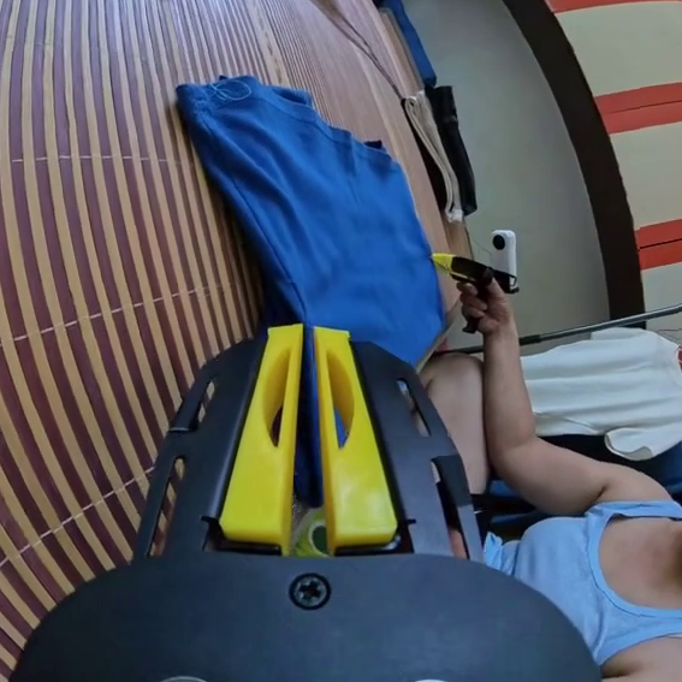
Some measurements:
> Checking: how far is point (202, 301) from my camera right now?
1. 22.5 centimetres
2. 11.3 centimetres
1
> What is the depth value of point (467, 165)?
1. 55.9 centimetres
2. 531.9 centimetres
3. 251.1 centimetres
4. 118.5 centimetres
4
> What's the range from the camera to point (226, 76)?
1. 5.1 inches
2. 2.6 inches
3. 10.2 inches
3
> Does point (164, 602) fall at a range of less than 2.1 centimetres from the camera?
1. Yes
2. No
2
